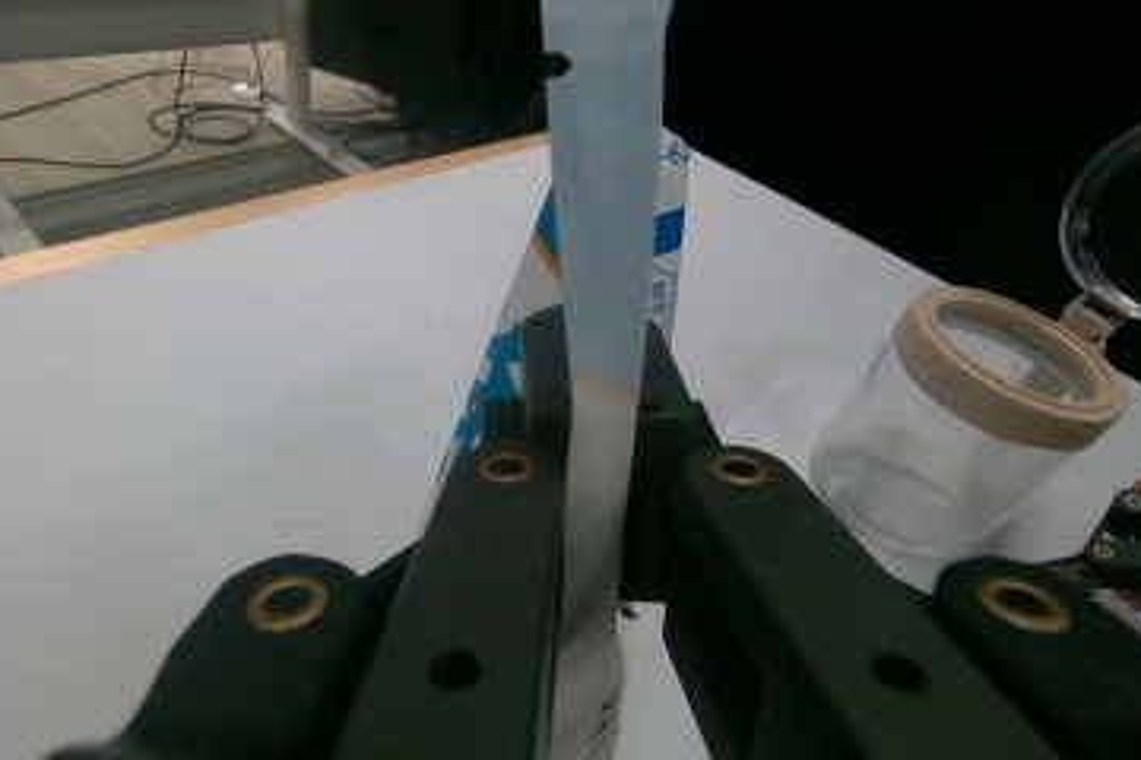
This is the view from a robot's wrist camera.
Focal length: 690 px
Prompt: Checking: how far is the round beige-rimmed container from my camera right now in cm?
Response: About 24.0 cm

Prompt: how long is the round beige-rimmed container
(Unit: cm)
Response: About 11.4 cm

